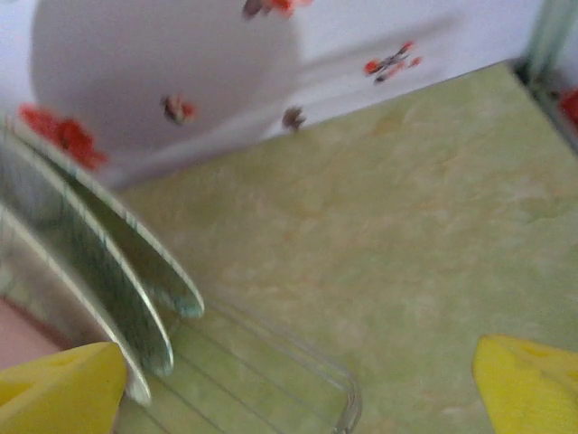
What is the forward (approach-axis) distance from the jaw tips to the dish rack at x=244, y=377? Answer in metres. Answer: It's 0.185 m.
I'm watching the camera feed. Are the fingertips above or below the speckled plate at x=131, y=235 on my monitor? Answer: In the image, the fingertips are below the speckled plate at x=131, y=235.
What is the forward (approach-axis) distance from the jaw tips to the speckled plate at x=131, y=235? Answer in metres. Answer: It's 0.162 m.
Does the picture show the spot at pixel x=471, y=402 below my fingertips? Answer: Yes.
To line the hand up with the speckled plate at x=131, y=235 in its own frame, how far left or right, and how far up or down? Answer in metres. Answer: Move 0.121 m left and 0.049 m down.
